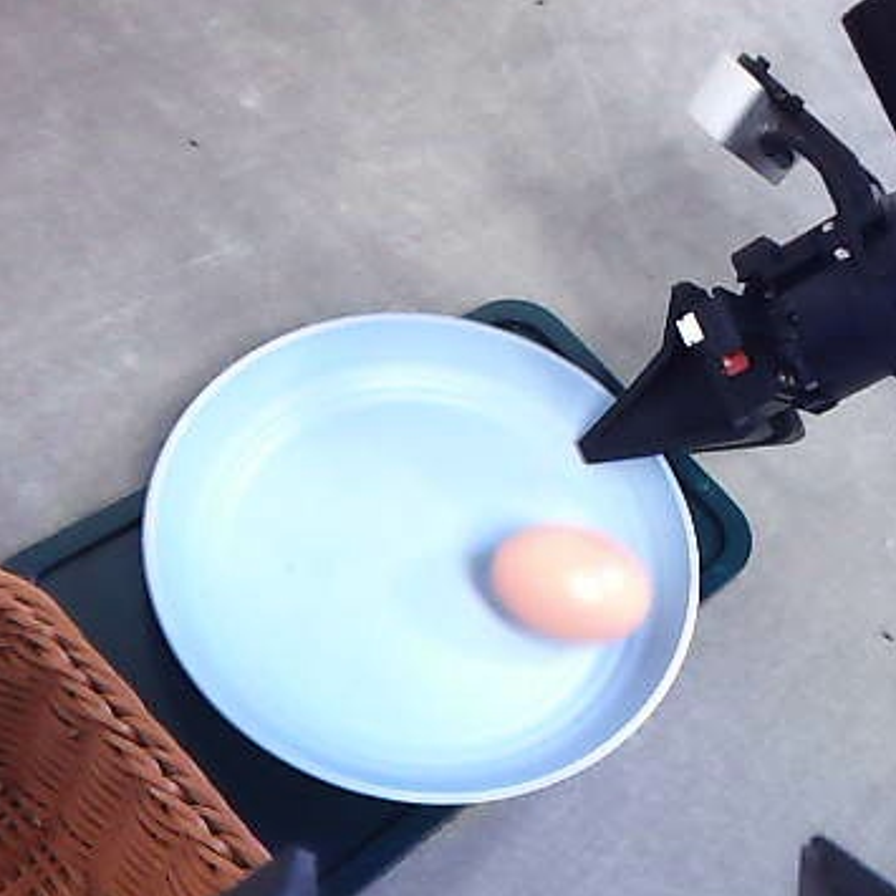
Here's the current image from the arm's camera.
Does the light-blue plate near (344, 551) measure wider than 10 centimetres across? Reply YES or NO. YES
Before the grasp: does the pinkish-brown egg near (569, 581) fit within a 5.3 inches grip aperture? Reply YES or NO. YES
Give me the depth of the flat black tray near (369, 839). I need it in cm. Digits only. 39.1
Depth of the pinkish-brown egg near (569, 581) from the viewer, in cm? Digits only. 43.3
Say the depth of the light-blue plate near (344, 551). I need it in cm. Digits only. 43.9
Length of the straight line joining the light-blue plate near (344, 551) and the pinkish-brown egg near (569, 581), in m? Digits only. 0.087
